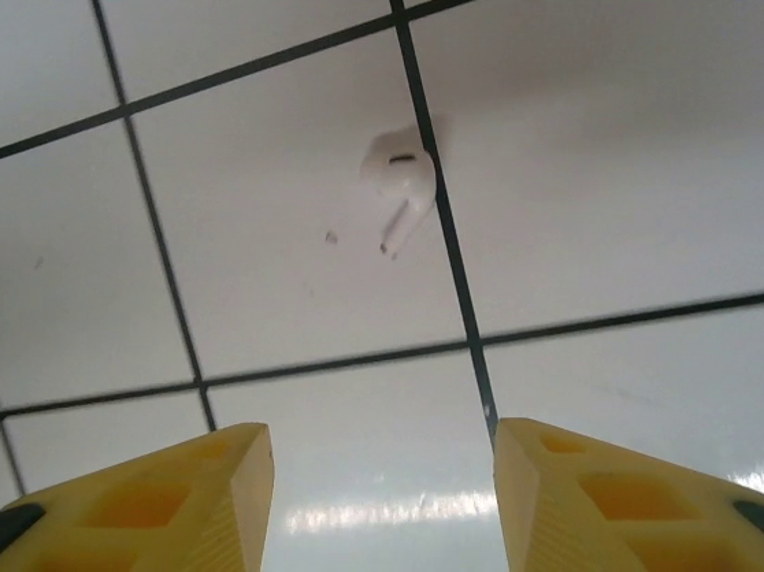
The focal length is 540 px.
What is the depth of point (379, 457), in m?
0.181
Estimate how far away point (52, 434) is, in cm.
21.7
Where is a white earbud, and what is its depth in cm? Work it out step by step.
Location: (396, 164)
Edges: (387, 135), (414, 231)
Size in pixels = √((414 - 387)² + (231 - 135)²) = 100 px
Actual size ≈ 3.0 cm
Distance = focal length × actual size / size in pixels = 540 × 3.0 / 100 = 16.2 cm
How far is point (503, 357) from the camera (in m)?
0.165
